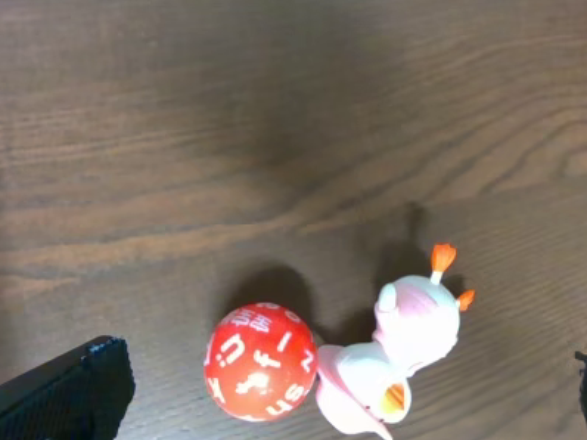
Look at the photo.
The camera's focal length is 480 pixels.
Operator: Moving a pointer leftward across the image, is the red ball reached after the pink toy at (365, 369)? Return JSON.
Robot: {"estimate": "yes"}
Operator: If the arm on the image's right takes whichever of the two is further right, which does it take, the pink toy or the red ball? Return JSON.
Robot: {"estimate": "the pink toy"}
